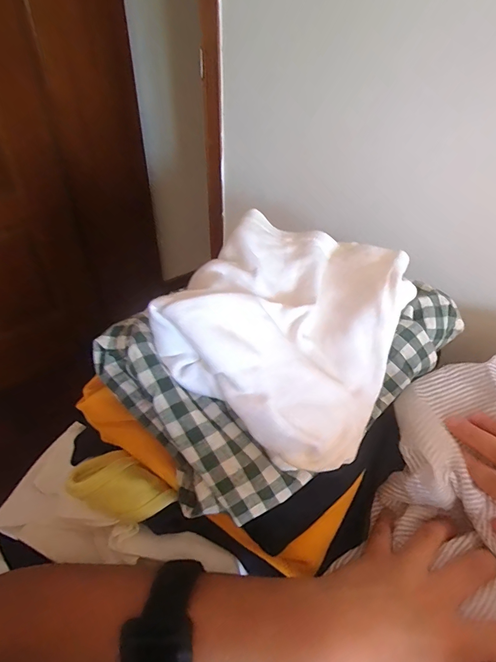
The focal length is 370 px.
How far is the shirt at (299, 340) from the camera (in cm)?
26.0
